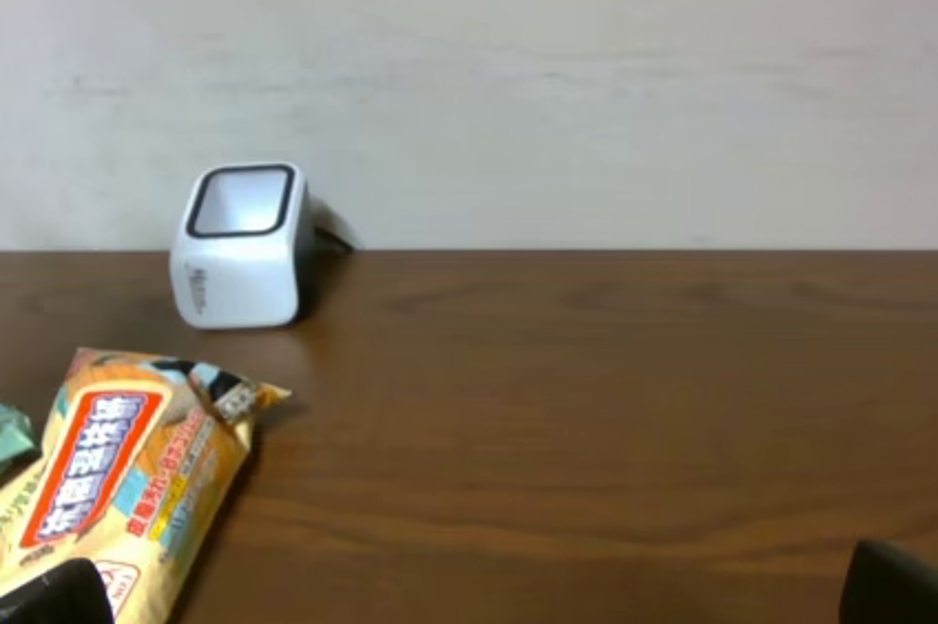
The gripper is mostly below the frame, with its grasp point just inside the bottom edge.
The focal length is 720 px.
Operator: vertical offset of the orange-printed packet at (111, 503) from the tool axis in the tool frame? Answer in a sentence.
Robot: It's 110 mm down.
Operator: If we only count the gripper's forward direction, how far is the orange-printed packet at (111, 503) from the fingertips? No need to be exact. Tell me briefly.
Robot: 176 mm from the fingertips.
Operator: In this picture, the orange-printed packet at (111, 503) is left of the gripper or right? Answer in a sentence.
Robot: I'm going with left.
